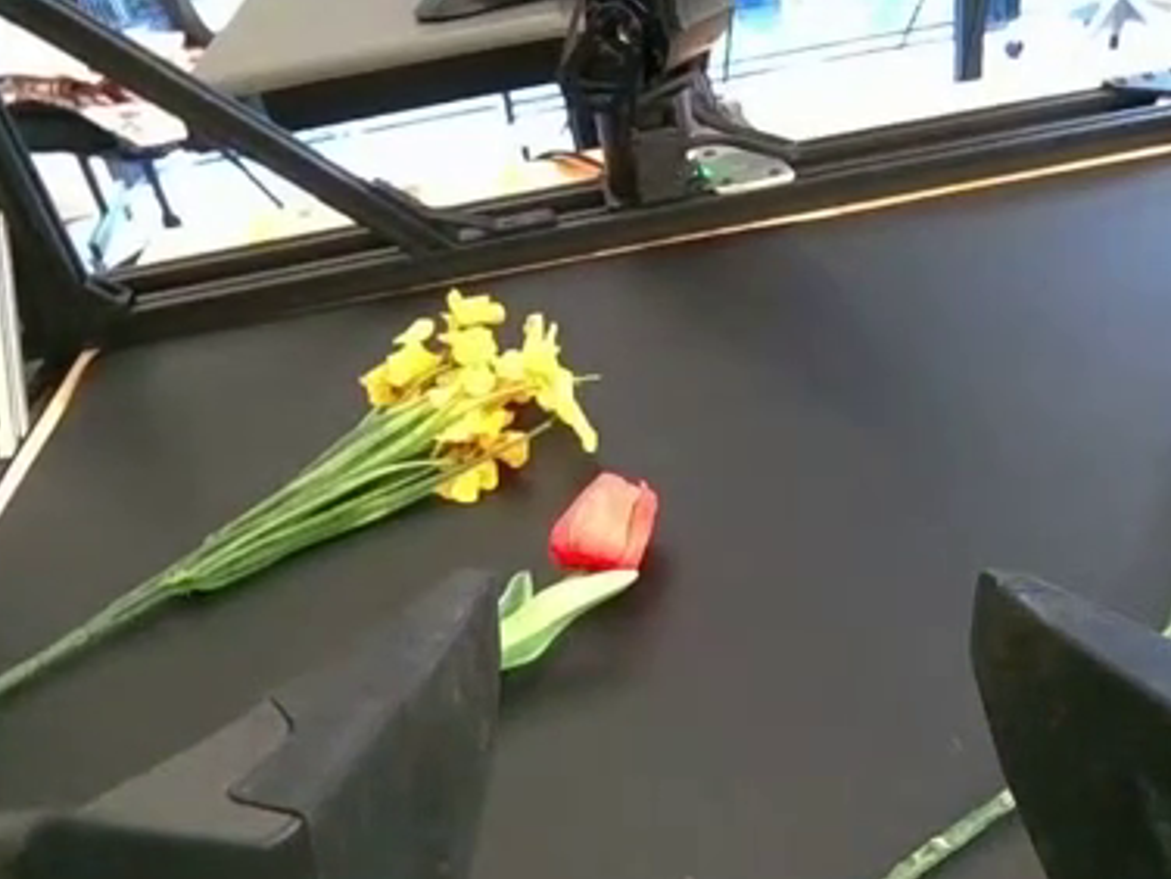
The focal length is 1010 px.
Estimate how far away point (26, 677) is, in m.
0.377
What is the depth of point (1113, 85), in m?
0.705
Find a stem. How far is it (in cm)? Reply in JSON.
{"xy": [982, 815], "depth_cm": 27.7}
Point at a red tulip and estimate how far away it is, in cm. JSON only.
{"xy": [602, 531], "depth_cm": 36.0}
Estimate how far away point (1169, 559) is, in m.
0.353
